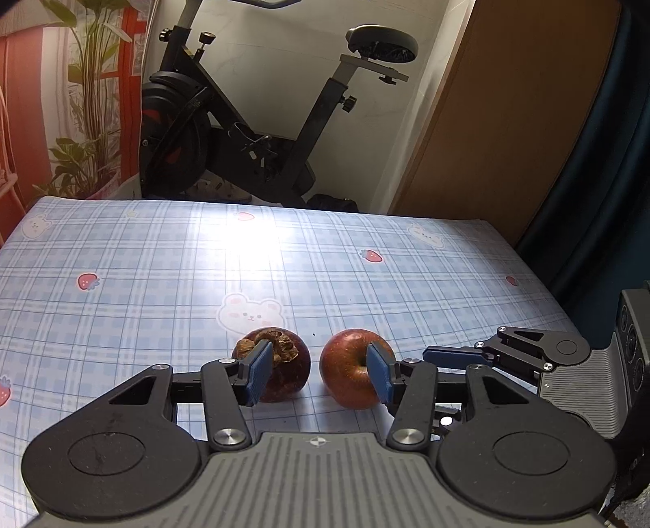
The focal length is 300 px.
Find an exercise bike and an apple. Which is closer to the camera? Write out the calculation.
Exercise bike: pixel (179, 141), depth ≈ 94.6 cm
Apple: pixel (344, 373), depth ≈ 21.2 cm
Compare the depths: 21.2 < 94.6
Closer to the camera: apple
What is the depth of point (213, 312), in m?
0.276
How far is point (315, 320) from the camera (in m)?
0.302
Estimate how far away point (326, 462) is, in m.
0.052
